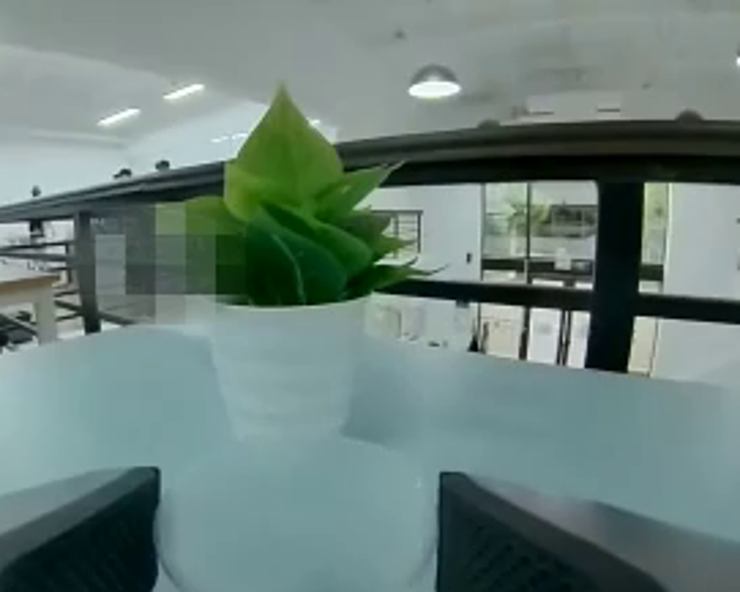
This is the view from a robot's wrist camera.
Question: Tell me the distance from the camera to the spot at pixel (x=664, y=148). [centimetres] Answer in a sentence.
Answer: The estimated depth of the spot at pixel (x=664, y=148) from the camera is 46.4 centimetres.

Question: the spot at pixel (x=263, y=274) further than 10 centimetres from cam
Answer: Yes.

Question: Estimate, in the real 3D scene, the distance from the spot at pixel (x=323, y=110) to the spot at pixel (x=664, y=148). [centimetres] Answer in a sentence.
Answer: The vector from the spot at pixel (x=323, y=110) to the spot at pixel (x=664, y=148) has a length of 536.2 centimetres.

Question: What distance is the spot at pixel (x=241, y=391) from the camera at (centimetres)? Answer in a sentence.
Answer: The spot at pixel (x=241, y=391) appears at a camera distance of 23.3 centimetres.

